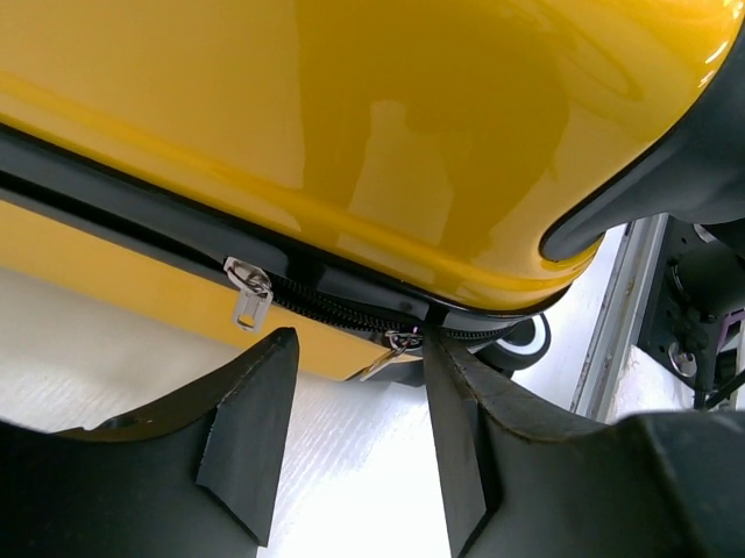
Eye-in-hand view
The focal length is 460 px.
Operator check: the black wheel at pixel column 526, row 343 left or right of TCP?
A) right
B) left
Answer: A
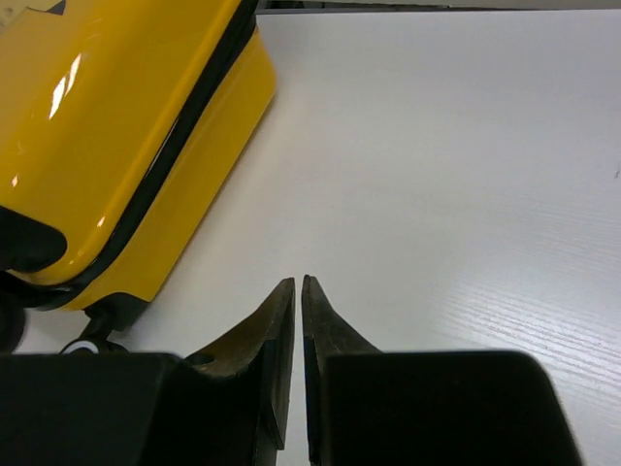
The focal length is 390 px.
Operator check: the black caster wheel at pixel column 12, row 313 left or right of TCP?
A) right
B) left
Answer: B
